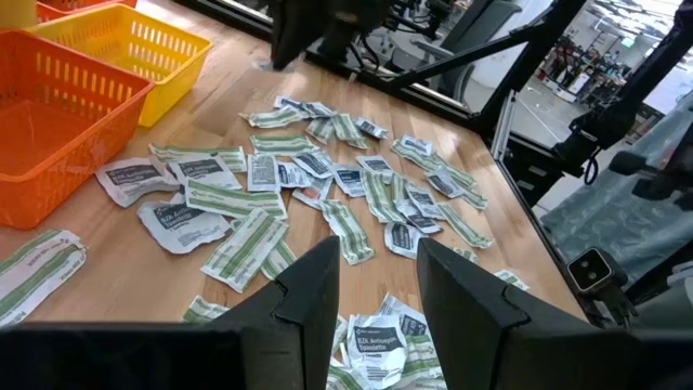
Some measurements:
1. To get the orange basket @ (70, 98) more centred, should the arm rotate the camera a bit right?
No
2. Were the photo reflected across its horizontal midline, where would the orange basket @ (70, 98) end up, left or right?
Left
3. Reading the photo left to right like a line of English text, do you come to the green-striped adhesive bandage packet @ (232, 265) before or after the photo's centre?
Before
